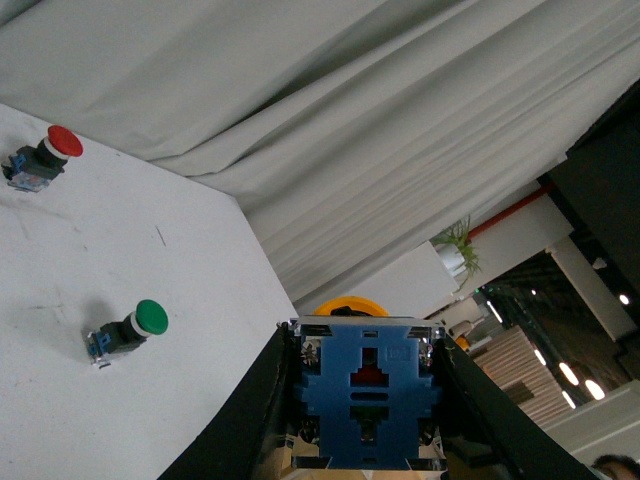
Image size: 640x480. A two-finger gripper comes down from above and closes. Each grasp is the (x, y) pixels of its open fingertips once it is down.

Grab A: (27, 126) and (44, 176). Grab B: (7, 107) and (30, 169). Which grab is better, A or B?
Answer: A

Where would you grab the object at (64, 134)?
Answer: [[38, 127], [62, 185]]

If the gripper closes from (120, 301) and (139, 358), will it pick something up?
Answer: Yes

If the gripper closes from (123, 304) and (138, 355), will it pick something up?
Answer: Yes

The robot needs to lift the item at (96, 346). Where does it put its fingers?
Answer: [[125, 305], [139, 355]]

